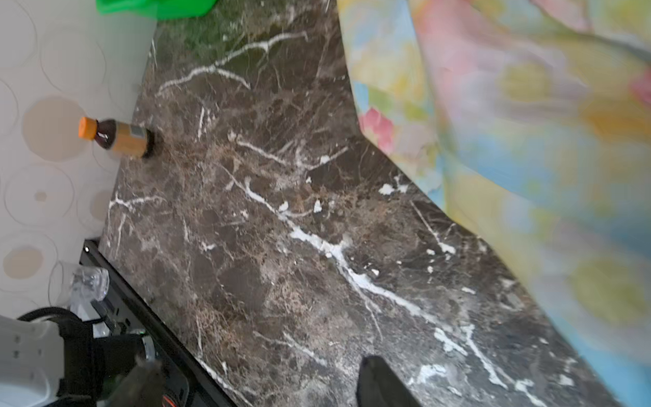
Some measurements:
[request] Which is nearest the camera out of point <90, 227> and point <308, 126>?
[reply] point <308, 126>
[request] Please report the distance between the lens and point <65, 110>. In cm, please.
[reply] 52.1 centimeters
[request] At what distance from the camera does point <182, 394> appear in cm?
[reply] 36.2 centimeters
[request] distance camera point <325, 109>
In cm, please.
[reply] 31.8 centimeters
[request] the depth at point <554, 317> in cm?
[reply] 20.2 centimeters
